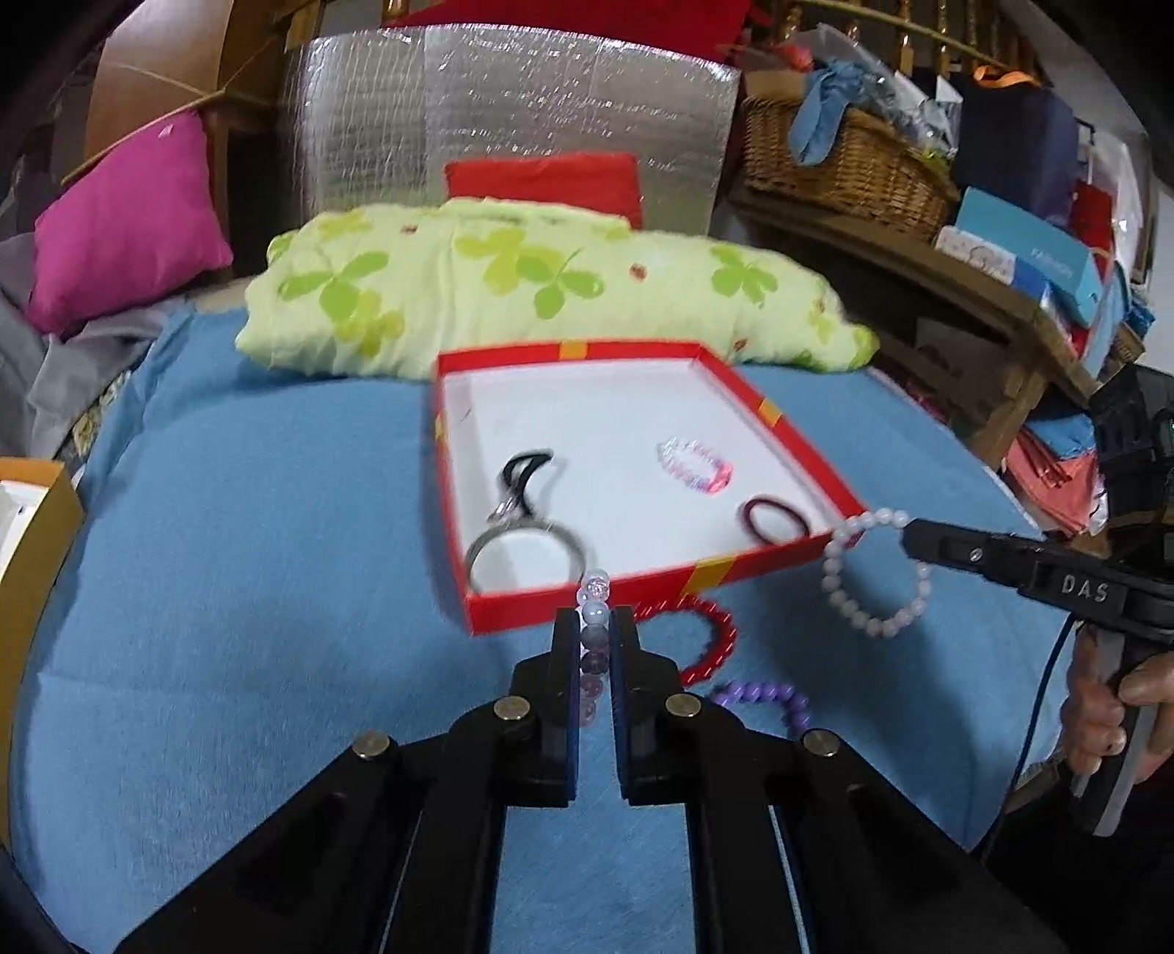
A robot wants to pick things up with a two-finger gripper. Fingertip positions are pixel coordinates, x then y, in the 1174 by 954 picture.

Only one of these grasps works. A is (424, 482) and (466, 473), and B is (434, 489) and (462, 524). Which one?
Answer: A

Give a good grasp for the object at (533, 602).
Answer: [[423, 497], [470, 484]]

